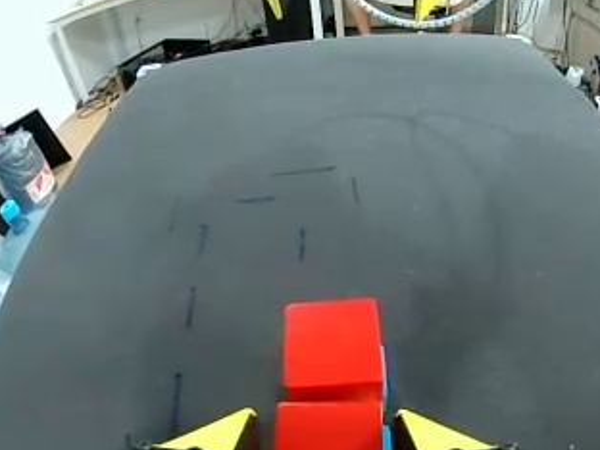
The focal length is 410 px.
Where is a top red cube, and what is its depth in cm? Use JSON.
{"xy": [333, 341], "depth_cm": 12.5}
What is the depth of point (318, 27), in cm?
211.8
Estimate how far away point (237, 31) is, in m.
2.67
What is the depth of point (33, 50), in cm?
180.1
